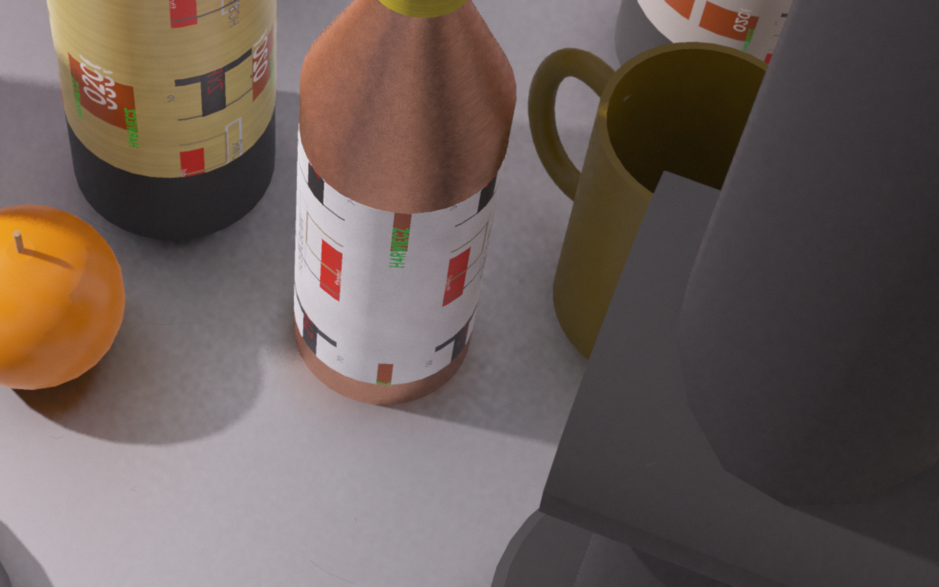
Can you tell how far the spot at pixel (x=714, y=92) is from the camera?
Around 60.9 centimetres

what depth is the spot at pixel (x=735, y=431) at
Around 37.6 centimetres

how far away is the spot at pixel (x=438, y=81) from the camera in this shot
Around 49.6 centimetres

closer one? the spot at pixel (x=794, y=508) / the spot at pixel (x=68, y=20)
The spot at pixel (x=794, y=508)

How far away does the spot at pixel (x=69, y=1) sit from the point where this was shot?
Around 55.9 centimetres

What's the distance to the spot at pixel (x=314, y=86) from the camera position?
Around 51.5 centimetres

